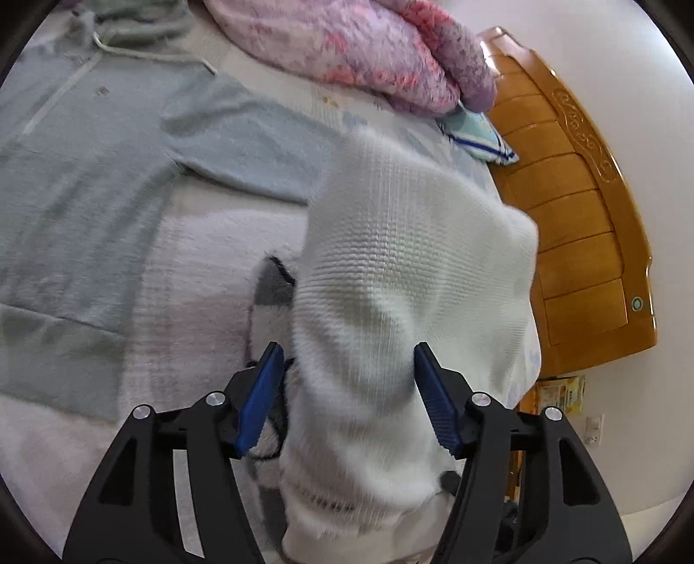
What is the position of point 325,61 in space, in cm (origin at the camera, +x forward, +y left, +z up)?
(36.1, 3.9, 39.6)

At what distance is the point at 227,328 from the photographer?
0.206m

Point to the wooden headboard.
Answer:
(581,208)

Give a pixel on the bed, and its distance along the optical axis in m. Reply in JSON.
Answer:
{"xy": [269, 226], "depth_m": 0.256}

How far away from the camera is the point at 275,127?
0.981ft

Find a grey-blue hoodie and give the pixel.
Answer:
(100, 165)

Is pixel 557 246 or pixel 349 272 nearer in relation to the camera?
pixel 349 272

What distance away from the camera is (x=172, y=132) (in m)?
0.201

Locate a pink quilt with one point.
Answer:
[356, 48]

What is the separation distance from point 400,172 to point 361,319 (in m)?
0.062

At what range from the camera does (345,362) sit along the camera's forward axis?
10.0cm

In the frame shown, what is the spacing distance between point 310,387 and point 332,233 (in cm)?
6.3

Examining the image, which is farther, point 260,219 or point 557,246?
point 557,246

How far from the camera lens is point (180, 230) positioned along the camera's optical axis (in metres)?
0.195

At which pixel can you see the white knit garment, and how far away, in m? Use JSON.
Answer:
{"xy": [404, 243], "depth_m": 0.105}

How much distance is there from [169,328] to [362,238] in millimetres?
171

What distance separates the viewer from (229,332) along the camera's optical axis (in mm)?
206

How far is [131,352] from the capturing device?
0.482 ft

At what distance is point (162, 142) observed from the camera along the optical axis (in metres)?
0.190

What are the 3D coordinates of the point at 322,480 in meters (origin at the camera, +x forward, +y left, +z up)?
(0.104, 0.012, -0.100)

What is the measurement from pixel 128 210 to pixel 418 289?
0.757ft

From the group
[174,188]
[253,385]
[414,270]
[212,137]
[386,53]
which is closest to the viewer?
[253,385]
